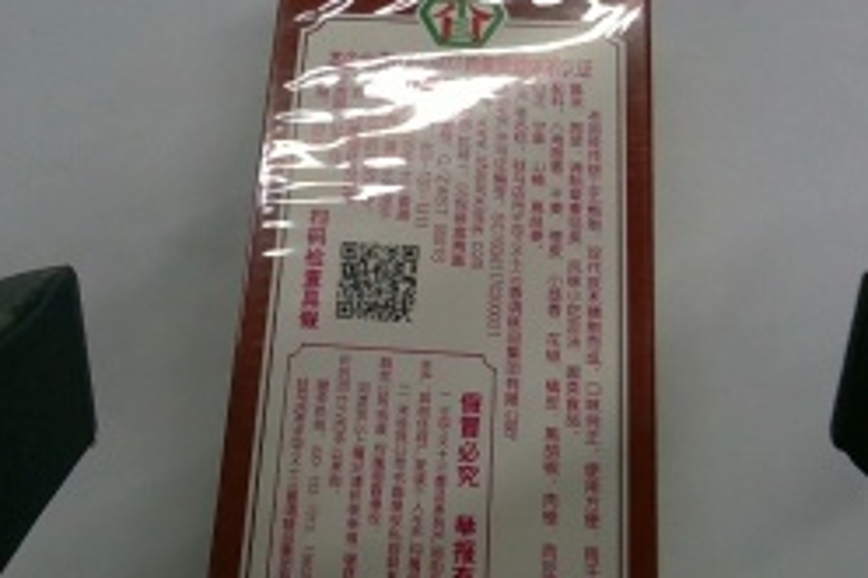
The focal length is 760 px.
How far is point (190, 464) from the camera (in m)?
0.130
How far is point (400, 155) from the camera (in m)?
0.115
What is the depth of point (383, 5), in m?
0.123
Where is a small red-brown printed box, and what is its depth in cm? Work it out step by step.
Location: (449, 338)
Edge pixels: (243, 310), (652, 310)
Apparent size = 652 − 243 = 409 px
True size ≈ 5.8 cm
Distance from the camera = focal length × true size / apparent size = 760 × 5.8 / 409 = 10.8 cm
